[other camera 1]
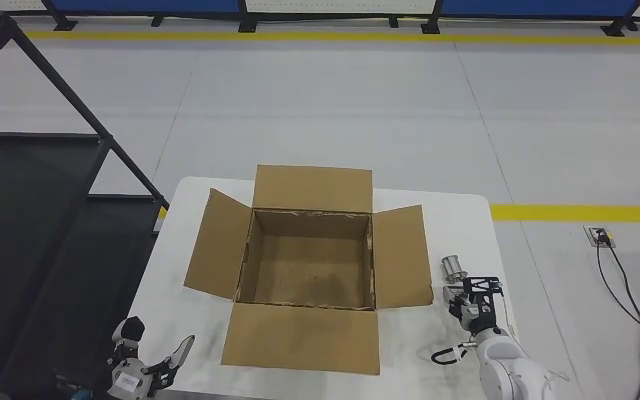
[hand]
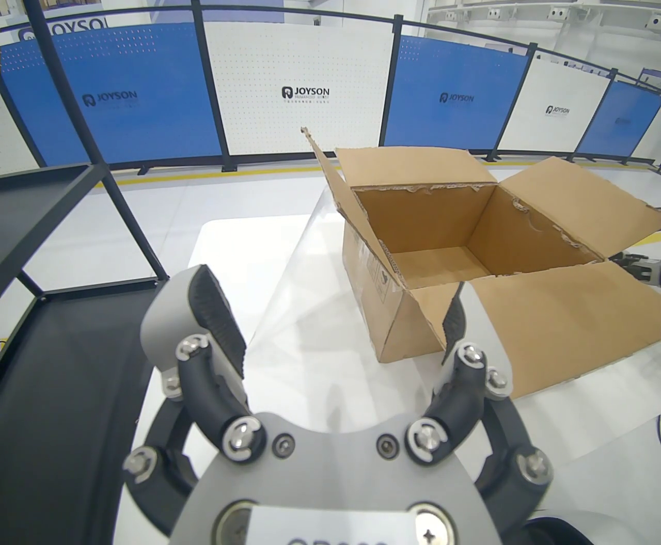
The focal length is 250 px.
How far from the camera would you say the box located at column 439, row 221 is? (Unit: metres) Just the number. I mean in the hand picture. 0.50
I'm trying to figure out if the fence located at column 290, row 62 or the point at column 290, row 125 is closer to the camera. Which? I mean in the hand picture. fence located at column 290, row 62
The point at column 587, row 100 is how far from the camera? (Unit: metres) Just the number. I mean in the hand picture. 2.70
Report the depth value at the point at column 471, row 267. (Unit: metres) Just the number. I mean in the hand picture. 0.52
